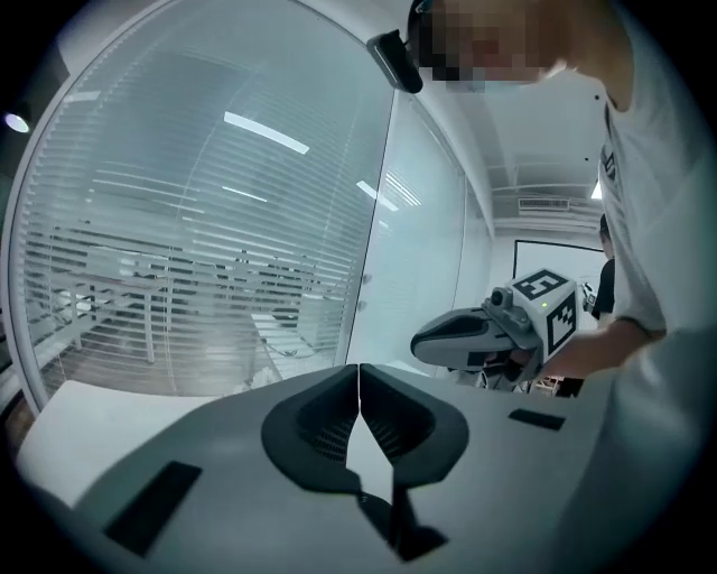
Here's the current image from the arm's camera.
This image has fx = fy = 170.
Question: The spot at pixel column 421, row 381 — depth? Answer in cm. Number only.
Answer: 7.9

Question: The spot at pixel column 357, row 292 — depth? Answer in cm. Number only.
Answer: 59.2

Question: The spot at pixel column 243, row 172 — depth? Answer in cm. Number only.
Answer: 30.5

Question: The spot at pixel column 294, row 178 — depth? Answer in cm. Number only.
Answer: 39.0

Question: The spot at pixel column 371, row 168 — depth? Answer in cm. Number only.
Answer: 55.4

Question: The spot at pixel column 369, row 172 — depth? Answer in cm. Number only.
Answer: 55.1

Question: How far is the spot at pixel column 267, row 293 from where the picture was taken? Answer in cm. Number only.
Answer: 39.2

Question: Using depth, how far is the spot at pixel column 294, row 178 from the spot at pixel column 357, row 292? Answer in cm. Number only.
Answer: 40.5

